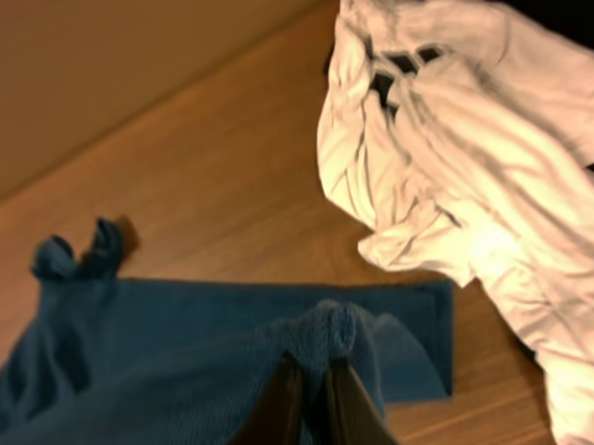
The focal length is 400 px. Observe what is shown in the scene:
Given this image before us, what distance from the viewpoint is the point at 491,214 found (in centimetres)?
35.9

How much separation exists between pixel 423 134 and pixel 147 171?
36.8 centimetres

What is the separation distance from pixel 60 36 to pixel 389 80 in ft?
1.18

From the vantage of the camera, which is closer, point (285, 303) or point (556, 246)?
point (556, 246)

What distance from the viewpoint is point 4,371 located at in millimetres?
545

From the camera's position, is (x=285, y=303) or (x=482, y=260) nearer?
(x=482, y=260)

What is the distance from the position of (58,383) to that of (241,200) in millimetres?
318

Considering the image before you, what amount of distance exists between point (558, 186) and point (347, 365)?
0.36 m

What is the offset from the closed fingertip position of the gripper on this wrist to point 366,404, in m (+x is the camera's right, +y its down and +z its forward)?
(0.006, -0.005, -0.030)

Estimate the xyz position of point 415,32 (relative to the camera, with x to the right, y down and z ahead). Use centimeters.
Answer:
(13.6, -21.8, 44.9)

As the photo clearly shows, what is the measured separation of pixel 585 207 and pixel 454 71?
0.603 feet

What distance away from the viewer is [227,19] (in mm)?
506

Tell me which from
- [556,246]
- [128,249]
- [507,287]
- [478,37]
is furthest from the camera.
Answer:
[128,249]

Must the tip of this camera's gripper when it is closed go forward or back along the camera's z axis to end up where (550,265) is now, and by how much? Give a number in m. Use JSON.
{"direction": "forward", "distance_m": 0.243}

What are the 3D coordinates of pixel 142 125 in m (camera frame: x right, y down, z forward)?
(-0.218, -0.139, 0.583)

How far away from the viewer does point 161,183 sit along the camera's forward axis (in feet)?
1.79

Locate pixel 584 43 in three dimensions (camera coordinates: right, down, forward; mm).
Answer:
(296, -184, 392)

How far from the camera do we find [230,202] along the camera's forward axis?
1.650 feet

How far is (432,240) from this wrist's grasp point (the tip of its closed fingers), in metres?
0.32

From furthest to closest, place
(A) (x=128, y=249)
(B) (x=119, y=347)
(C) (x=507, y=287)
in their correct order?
(A) (x=128, y=249)
(B) (x=119, y=347)
(C) (x=507, y=287)

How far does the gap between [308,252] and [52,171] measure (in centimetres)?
43.0

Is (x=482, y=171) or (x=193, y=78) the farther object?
(x=193, y=78)

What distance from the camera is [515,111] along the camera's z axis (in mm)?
372

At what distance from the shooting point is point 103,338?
51.2 cm

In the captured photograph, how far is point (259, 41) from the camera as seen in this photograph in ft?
1.80

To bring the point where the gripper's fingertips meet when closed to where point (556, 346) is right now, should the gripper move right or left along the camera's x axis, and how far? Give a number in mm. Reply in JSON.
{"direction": "right", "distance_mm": 216}

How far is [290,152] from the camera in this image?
0.49m
